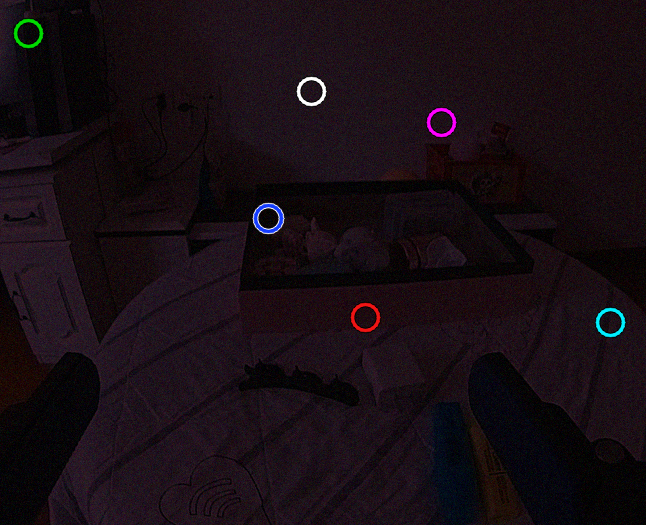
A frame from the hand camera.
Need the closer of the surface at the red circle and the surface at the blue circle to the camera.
the surface at the red circle
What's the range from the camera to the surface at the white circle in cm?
147.1 centimetres
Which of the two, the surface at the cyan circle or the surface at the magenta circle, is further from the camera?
the surface at the magenta circle
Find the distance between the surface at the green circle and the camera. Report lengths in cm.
96.9 centimetres
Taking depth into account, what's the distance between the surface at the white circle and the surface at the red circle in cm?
124.1 centimetres
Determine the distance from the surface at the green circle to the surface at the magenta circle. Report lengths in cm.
142.8 centimetres
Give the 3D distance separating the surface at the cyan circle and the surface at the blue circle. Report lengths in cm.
43.6 centimetres
